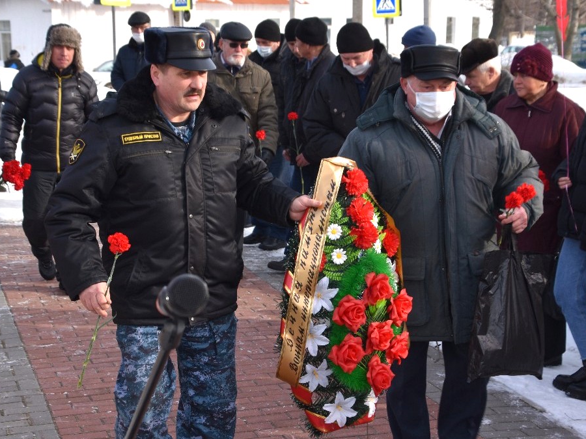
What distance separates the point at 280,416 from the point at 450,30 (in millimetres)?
47447

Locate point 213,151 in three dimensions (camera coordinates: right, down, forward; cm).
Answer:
(-33, -28, 400)

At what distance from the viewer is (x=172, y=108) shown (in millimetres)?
4001

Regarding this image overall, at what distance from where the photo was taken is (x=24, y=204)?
827 cm

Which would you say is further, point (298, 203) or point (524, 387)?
point (524, 387)

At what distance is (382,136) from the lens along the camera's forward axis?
436 centimetres

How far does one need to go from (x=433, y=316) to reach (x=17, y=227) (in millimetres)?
8309

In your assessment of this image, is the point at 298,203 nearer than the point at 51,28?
Yes

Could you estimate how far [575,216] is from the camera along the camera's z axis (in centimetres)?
574

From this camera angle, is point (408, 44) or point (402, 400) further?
point (408, 44)

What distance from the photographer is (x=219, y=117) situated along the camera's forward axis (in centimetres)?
408

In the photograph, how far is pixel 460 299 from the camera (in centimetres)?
431

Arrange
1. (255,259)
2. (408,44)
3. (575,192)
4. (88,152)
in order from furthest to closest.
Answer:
(255,259) > (408,44) > (575,192) > (88,152)

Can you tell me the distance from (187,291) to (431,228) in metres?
2.39

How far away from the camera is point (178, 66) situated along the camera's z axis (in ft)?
12.5

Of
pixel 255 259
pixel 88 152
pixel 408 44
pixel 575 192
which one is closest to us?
pixel 88 152

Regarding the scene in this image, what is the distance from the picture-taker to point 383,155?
14.2ft

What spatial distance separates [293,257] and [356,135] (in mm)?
672

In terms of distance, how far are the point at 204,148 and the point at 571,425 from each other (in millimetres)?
2737

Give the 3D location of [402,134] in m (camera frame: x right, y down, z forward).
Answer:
(0.50, -0.39, 4.36)

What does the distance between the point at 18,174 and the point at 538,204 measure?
13.9 ft

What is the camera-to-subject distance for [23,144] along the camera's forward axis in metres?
8.29

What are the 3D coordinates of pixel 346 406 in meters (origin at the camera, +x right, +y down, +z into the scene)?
(0.23, 0.80, 4.12)
